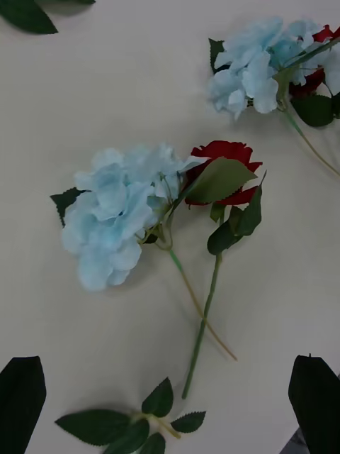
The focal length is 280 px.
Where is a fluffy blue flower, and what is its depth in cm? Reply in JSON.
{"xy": [106, 229], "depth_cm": 25.8}
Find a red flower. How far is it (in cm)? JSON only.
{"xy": [214, 150], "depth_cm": 30.3}
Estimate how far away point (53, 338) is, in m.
0.288
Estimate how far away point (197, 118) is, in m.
0.364
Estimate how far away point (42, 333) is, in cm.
28.5
